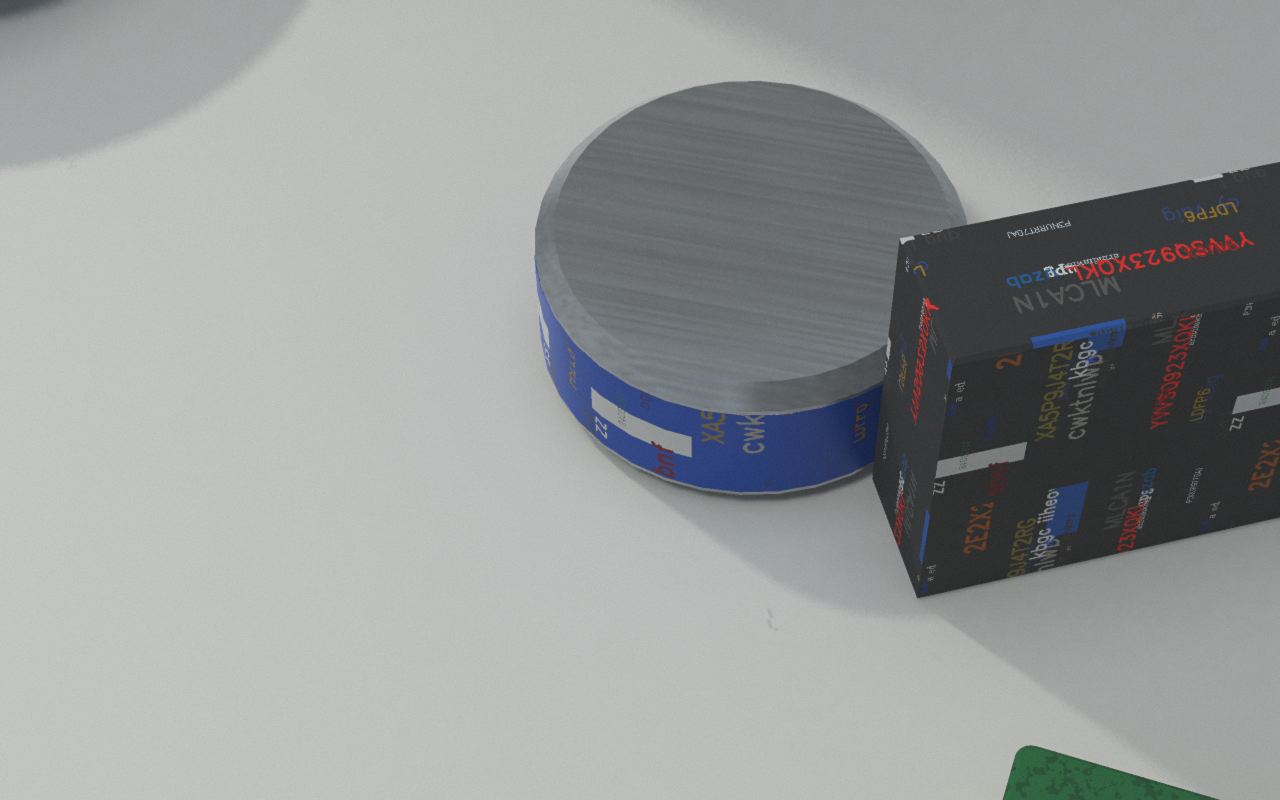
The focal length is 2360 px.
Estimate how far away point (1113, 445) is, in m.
0.421
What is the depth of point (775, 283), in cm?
44.9
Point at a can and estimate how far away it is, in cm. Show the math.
Position in the image: (732, 281)
Opposite edges: (652, 474), (803, 86)
Span in the image = √((803 − 652)² + (474 − 86)²) = 416 px
Actual span ≈ 8.6 cm
Depth = focal length × actual span ÷ span in the image = 2360 × 8.6 ÷ 416 = 48.8 cm
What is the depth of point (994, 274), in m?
0.399
